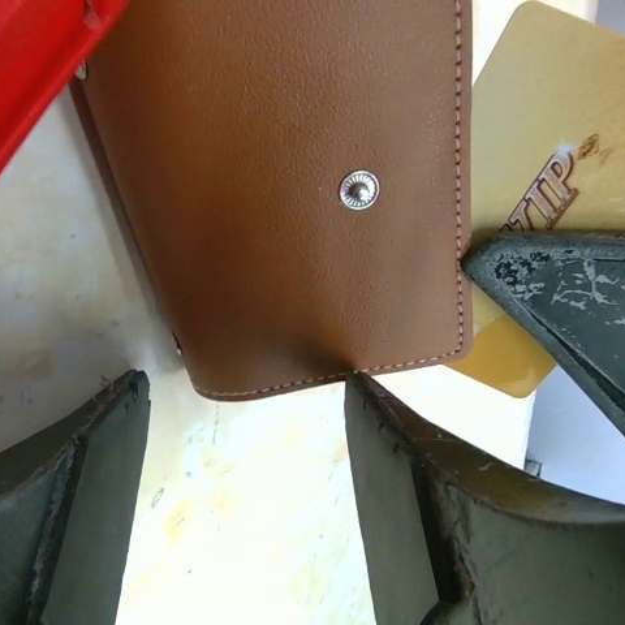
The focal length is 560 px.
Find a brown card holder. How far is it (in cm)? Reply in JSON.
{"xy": [259, 98], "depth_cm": 10.9}
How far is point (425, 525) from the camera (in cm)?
8.1
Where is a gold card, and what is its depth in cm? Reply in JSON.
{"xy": [615, 130], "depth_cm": 11.4}
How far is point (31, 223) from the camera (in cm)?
12.2
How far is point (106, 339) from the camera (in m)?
0.143
